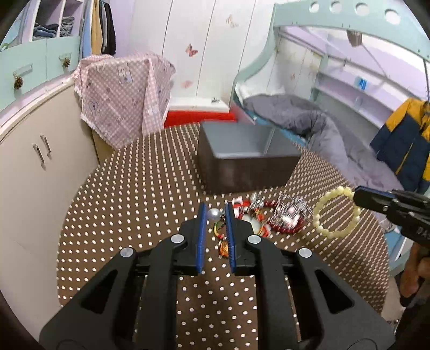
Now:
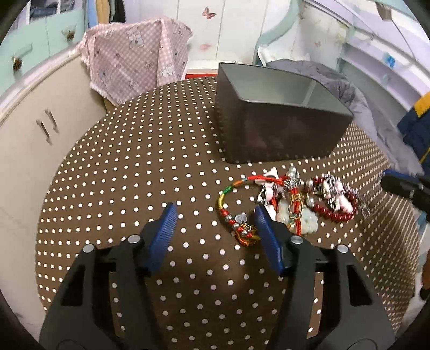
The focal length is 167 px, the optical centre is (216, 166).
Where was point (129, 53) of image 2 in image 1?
[118, 89]
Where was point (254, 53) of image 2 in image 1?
[232, 90]
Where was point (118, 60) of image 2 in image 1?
[108, 94]
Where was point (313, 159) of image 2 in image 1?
[271, 189]
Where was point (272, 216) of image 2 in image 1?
hidden
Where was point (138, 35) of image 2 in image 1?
[127, 72]
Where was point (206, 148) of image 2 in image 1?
[193, 185]
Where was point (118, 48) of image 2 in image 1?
[109, 83]
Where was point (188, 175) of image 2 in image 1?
[182, 204]
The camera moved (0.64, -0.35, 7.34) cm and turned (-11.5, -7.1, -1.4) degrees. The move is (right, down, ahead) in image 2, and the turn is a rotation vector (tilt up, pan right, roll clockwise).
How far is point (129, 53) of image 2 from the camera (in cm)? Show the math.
Match in image 1: (118, 89)
Lens distortion: too large to triangulate
Depth by eye ≈ 62.9 cm
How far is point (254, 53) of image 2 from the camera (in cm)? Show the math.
Match in image 1: (232, 90)
Lens distortion: too large to triangulate
Depth by eye ≈ 134.0 cm
